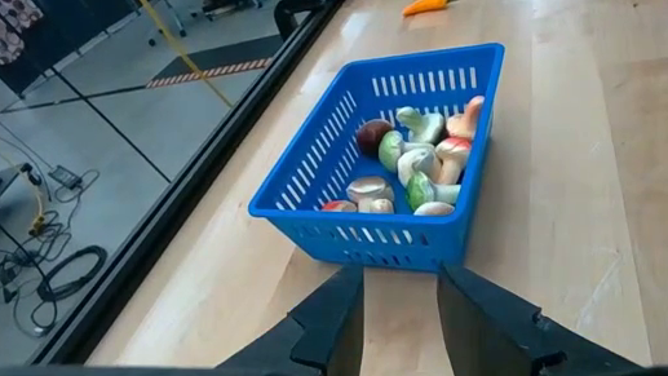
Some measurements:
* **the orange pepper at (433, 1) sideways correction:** 6 cm right
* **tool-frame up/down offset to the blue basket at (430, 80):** 4 cm up
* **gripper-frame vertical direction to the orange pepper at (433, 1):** up
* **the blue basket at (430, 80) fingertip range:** 21 cm
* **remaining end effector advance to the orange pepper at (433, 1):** 42 cm
